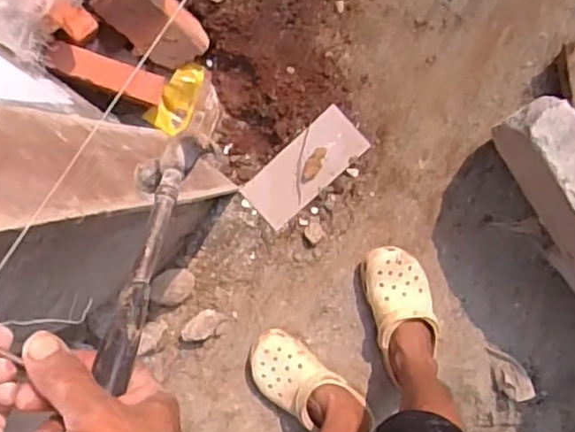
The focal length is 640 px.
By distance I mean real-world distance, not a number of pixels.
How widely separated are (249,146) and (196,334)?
1.129ft

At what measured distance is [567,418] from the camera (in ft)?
3.707

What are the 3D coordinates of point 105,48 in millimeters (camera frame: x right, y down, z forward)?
(-305, -281, 1075)

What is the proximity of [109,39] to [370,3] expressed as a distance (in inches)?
17.41

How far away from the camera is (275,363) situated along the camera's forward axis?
1092 mm

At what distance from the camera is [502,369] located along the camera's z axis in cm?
111.9

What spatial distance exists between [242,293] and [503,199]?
18.79 inches

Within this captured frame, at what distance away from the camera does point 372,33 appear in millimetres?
1106

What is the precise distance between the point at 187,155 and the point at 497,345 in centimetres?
84.6

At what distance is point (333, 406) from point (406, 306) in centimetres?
20.4

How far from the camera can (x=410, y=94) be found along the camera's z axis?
1115 mm

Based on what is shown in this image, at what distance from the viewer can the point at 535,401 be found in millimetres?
1137

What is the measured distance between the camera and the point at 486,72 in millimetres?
1121

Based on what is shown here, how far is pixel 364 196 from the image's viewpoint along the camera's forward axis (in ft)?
3.713

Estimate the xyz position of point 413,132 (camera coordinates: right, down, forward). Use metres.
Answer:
(0.217, -0.144, 1.112)

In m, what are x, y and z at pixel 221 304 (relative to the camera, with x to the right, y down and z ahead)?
(-0.119, 0.160, 1.149)

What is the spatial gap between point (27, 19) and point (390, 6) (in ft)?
1.926

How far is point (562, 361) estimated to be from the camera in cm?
110.1
